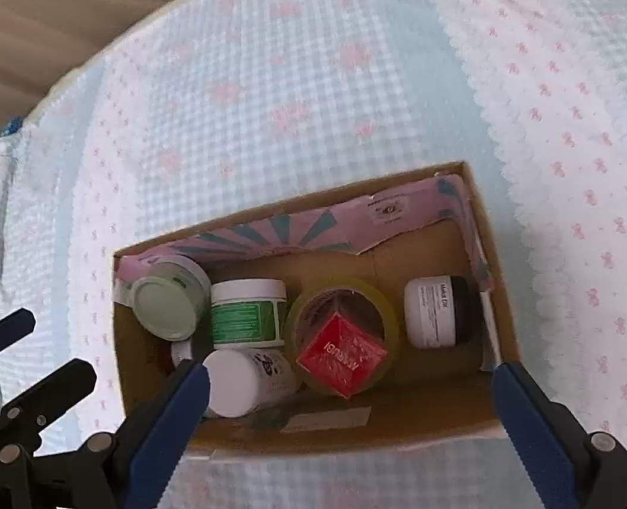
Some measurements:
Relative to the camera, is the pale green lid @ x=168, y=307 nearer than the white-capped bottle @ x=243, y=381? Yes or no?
No
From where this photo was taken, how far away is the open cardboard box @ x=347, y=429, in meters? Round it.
0.21 meters
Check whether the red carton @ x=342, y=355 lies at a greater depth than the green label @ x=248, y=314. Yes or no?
No
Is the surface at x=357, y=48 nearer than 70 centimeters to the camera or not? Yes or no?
Yes
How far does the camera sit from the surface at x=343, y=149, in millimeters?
331 millimeters
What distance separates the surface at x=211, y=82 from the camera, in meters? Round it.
0.41 meters
